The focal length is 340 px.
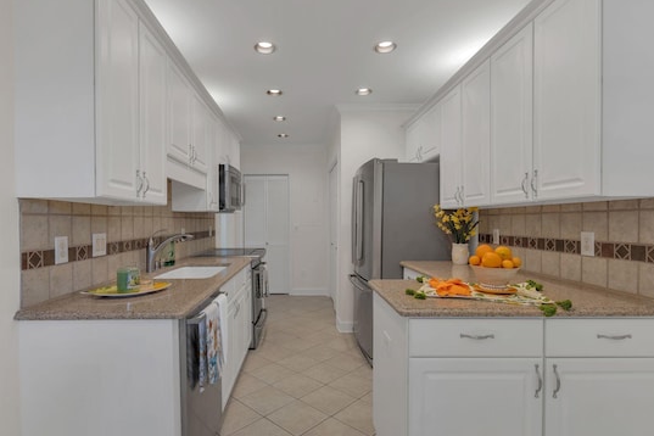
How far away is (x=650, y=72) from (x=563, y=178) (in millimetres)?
457

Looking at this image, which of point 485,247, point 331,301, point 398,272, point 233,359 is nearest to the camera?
point 485,247

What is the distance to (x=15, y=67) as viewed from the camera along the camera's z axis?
1225mm

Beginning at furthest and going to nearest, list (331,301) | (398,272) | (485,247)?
(331,301), (398,272), (485,247)

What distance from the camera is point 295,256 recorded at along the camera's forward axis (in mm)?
5616

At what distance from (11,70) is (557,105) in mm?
2282

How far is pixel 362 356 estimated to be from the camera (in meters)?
3.10

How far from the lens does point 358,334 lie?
3.16 metres

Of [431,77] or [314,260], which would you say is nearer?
[431,77]

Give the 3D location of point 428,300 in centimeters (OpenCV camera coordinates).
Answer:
(41, 34, 142)

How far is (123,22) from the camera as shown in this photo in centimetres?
144

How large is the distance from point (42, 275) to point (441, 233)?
269cm

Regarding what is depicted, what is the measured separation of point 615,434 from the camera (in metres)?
1.27

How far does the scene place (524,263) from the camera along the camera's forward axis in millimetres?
2376

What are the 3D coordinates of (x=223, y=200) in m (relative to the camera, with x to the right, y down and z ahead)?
(-1.03, -0.17, 3.24)

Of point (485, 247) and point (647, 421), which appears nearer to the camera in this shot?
point (647, 421)

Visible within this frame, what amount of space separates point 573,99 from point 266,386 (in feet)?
8.27

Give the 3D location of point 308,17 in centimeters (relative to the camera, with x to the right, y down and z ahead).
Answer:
(-12, -121, 207)

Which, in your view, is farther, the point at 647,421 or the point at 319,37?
the point at 319,37

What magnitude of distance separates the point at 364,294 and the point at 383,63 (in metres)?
1.91

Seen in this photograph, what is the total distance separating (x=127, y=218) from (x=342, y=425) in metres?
1.87

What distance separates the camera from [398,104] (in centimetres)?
377

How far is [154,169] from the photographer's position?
1738mm
